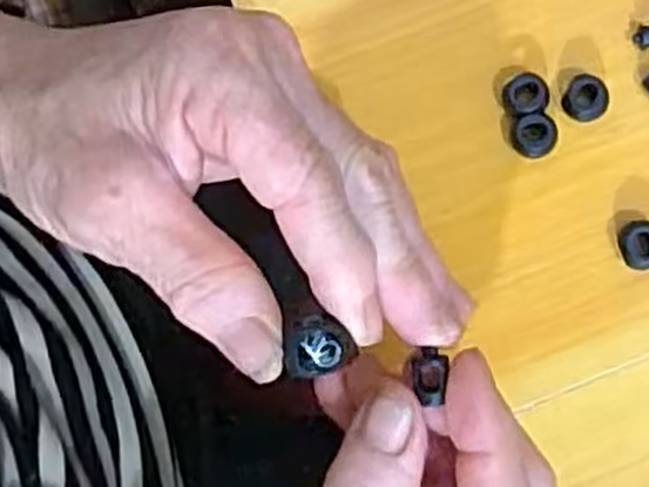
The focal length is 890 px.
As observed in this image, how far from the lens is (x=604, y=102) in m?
0.32

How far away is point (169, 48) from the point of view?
21.2cm

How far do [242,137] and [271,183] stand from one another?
0.043 ft

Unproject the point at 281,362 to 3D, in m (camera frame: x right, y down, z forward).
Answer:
(-0.010, 0.028, 0.226)

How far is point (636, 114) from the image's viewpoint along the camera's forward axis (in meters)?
0.33

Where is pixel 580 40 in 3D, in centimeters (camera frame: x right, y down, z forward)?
(9.9, -7.9, 33.1)

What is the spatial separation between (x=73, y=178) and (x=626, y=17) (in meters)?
0.22

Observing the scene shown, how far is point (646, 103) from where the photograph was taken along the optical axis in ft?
1.06

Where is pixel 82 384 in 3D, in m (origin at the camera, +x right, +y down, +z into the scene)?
(-0.091, 0.053, 0.374)

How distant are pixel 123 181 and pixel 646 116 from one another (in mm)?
202

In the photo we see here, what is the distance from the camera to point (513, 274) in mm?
330

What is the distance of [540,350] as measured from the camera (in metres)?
0.33

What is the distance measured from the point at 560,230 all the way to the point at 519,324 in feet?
0.12

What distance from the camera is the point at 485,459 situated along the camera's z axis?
22.4 cm

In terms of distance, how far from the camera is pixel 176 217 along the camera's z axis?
0.22 metres

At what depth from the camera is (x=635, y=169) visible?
0.33 meters
